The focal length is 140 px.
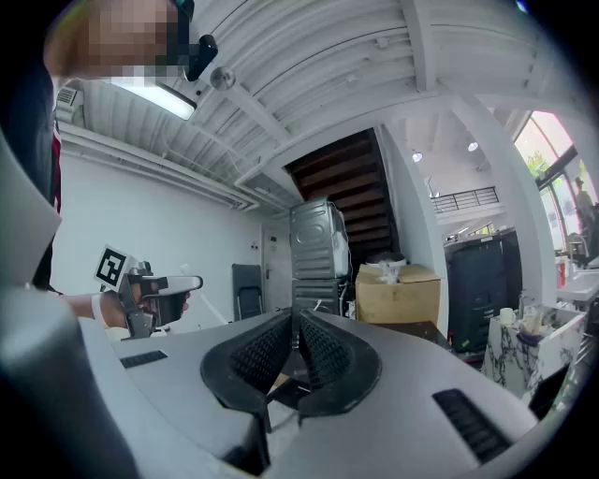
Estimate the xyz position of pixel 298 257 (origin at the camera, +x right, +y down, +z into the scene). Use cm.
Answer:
(-2.4, 20.9, 149.1)

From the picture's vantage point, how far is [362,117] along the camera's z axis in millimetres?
1128

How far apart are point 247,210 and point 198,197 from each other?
1.039 metres

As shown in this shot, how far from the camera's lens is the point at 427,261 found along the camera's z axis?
94.4 centimetres

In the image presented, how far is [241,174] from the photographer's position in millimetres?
2054

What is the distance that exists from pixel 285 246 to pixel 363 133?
2.941m

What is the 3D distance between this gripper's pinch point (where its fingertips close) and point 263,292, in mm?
2990

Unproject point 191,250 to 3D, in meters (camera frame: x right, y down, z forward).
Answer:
(-1.669, 0.185, 1.852)

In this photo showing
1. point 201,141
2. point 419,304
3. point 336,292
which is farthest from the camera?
point 201,141

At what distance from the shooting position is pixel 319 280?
131.9 centimetres

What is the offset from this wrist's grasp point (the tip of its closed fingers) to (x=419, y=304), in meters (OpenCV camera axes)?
(0.728, 0.348, 0.550)

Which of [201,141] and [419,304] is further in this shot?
[201,141]

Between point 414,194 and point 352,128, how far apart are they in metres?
0.962

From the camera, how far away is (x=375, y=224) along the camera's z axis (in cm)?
233.9

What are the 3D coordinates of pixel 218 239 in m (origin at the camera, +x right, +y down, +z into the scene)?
(-1.428, 0.015, 2.270)

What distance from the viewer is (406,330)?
619 mm

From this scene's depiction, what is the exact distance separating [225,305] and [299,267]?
157.8 cm

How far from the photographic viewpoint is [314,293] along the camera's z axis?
132.2 centimetres

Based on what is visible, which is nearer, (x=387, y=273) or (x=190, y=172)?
(x=387, y=273)

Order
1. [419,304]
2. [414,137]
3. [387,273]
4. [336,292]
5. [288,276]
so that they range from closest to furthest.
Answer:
[419,304] → [387,273] → [336,292] → [414,137] → [288,276]

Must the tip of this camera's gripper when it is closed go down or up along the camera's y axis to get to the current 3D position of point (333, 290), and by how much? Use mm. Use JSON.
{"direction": "down", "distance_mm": 425}

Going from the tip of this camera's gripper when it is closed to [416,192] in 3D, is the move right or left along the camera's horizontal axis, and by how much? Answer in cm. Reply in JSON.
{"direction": "right", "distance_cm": 96.9}

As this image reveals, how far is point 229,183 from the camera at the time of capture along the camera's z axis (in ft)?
7.401

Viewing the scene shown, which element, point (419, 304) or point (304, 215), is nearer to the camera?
point (419, 304)

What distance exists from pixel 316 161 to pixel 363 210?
1.130m

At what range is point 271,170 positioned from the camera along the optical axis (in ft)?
6.199

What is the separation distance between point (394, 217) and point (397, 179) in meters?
1.090
